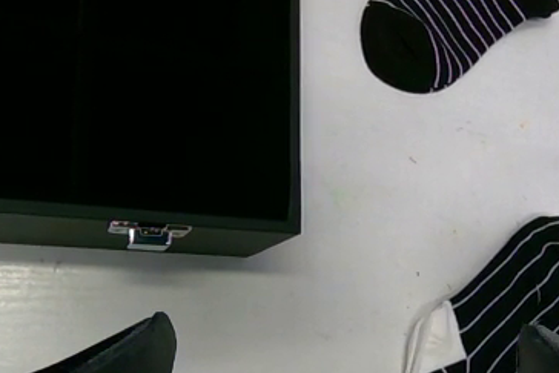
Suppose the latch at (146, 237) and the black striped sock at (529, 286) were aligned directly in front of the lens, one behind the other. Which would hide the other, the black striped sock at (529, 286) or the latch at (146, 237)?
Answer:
The latch
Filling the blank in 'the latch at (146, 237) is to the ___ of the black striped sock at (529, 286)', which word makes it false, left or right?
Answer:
Right
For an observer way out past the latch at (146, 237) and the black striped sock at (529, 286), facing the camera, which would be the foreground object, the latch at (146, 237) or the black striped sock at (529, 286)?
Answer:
The black striped sock
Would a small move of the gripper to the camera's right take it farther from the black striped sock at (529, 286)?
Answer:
No
